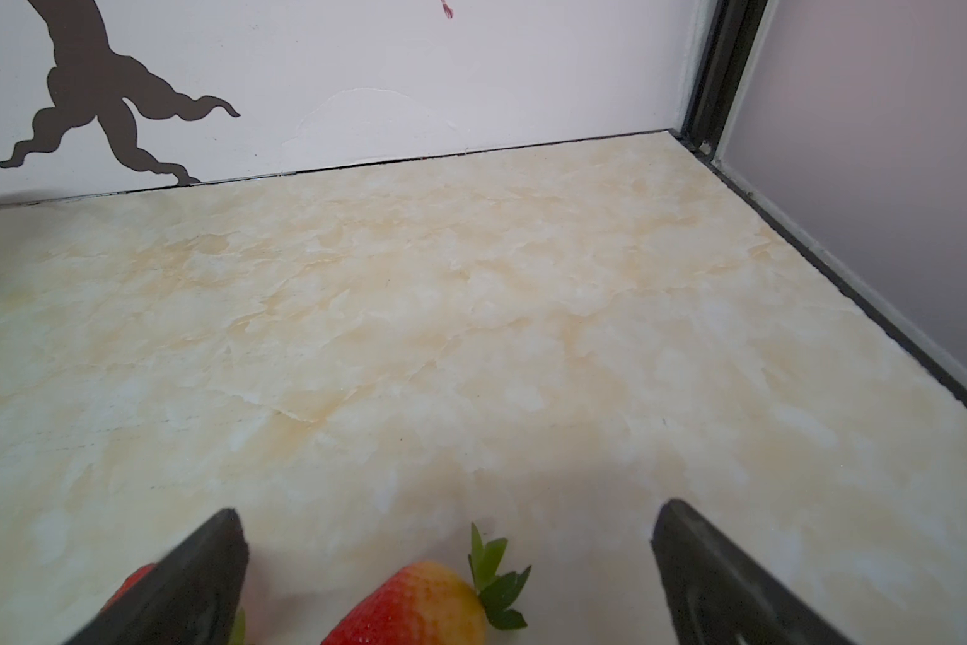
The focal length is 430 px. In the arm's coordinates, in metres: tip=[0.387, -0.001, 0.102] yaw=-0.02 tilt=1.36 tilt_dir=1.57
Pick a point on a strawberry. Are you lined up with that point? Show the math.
Strawberry: pixel (410, 635)
Going straight down, the gripper lands at: (463, 625)
Offset right in the image ≈ -0.016 m
Offset up in the image ≈ -0.002 m
Image right, in the arm's axes = (cos(yaw), sin(yaw)) = (cos(-0.02), sin(-0.02)) = (1.000, -0.020)
Image up, in the arm's axes = (-sin(yaw), cos(yaw)) = (0.020, 1.000)
Move = offset right × image right + offset up × image up = -0.016 × (1.000, -0.020) + (-0.002) × (0.020, 1.000) = (-0.016, -0.002) m
Goal = tip + move = (0.387, -0.001) + (-0.016, -0.002) = (0.371, -0.003) m
Distance to move = √((-0.016)² + (-0.002)²) = 0.016 m
Lined up (within 0.02 m)? 0.016 < 0.02, so yes
